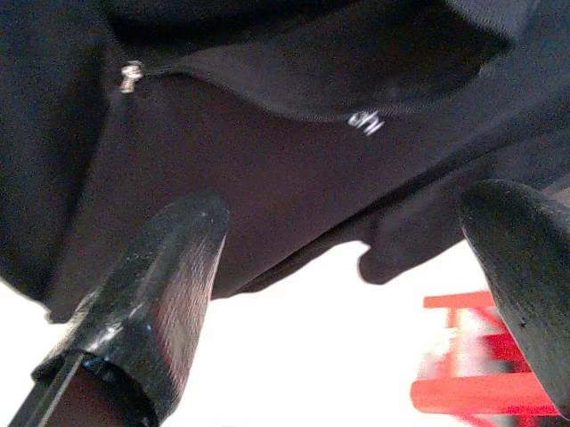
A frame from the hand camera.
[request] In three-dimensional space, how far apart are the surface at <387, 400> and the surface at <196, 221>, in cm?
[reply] 93.9 centimeters
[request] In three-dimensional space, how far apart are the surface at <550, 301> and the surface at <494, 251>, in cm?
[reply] 2.0 centimeters
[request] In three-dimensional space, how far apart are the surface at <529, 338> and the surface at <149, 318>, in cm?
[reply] 7.6 centimeters
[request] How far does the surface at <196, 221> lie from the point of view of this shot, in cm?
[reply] 7.7 centimeters
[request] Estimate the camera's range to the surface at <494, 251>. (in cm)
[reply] 8.6 centimeters
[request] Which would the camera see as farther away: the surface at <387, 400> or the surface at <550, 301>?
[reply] the surface at <387, 400>
